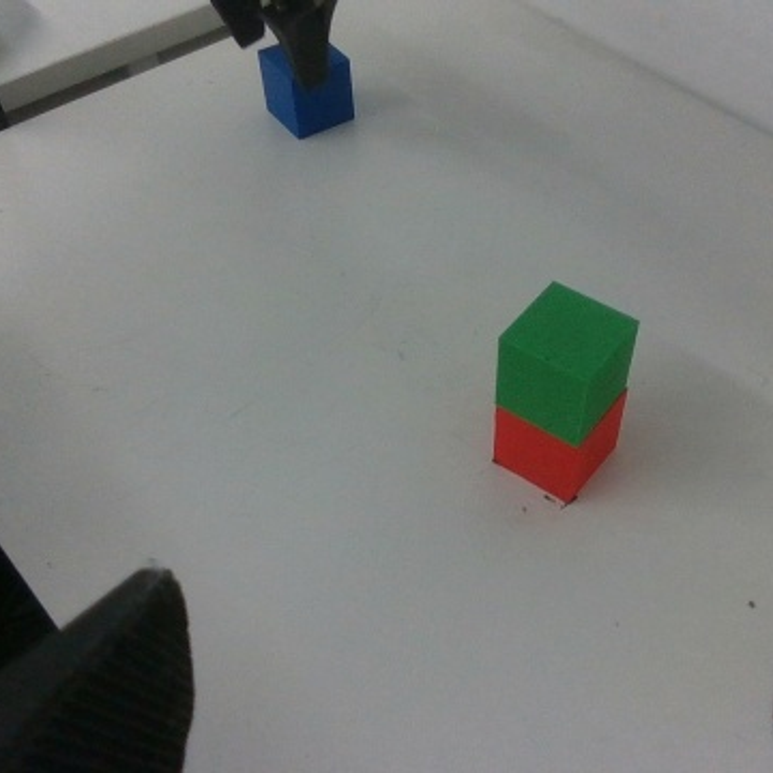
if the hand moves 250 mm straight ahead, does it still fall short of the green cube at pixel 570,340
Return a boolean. true
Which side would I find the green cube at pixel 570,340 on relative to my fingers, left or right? The answer is right.
